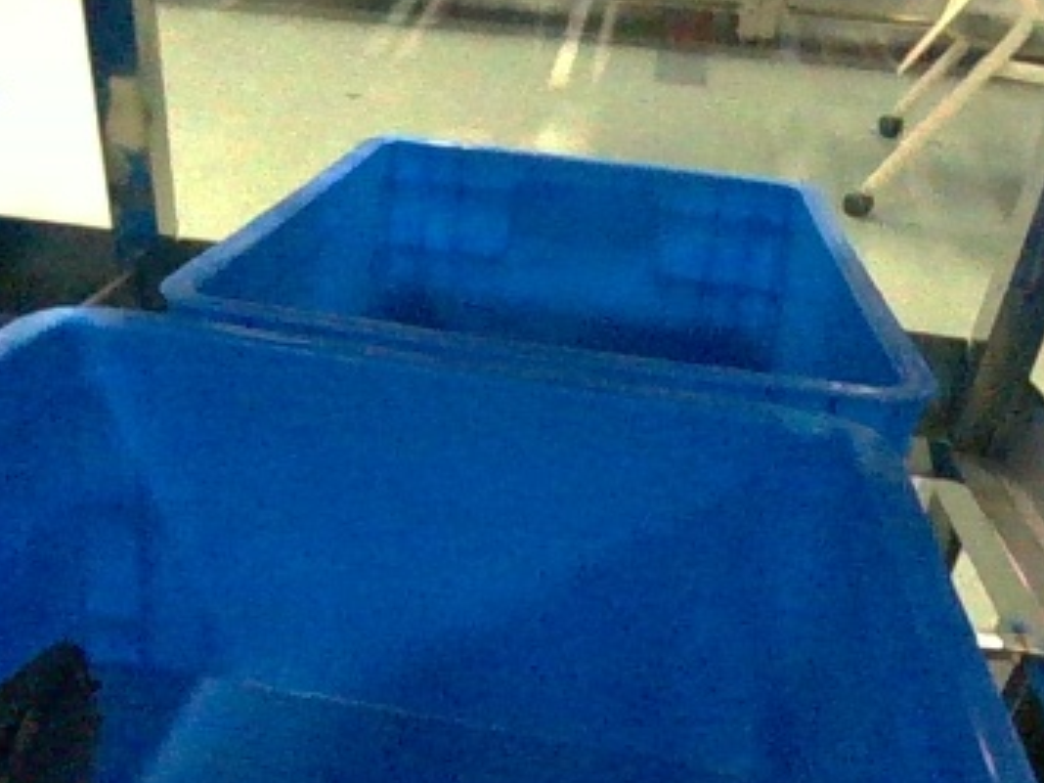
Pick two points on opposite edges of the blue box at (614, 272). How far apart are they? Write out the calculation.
Physical size ≈ 33.7 cm
Edge pixels: (271, 209), (897, 325)
Apparent size = √((897 - 271)² + (325 - 209)²) = 637 px
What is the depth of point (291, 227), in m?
0.648
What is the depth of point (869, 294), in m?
0.602
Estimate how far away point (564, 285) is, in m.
0.876
